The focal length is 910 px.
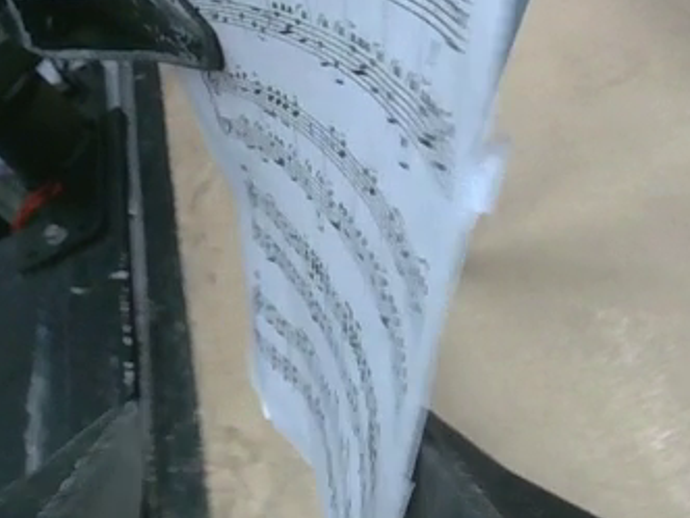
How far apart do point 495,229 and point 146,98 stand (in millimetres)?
326

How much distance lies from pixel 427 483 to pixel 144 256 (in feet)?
1.50

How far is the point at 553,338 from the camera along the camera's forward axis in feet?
1.28

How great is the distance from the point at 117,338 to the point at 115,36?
10.57 inches

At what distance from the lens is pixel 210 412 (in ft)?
1.50

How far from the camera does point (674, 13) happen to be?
18.06 inches

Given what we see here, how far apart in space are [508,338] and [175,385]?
0.597ft

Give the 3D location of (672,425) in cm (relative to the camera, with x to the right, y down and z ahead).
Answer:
(12.1, 6.1, 34.8)

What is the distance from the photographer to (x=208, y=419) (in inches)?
18.00

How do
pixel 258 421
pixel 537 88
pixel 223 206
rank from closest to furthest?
pixel 258 421 → pixel 537 88 → pixel 223 206

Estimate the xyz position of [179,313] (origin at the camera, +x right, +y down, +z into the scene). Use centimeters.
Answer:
(-9.5, 3.0, 51.1)

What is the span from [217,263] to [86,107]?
215mm

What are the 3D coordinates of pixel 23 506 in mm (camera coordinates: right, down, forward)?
(-34, 26, 94)

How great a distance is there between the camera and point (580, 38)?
47.9cm

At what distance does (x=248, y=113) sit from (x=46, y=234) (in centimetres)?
40.9

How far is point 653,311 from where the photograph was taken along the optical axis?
0.38 meters

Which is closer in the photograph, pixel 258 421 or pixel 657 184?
pixel 657 184

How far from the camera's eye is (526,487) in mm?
102

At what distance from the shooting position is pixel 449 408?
0.40 m

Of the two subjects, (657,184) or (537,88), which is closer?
(657,184)

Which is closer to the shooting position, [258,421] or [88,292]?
[258,421]

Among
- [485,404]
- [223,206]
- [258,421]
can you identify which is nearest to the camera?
[485,404]

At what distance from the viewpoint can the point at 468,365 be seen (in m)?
0.40
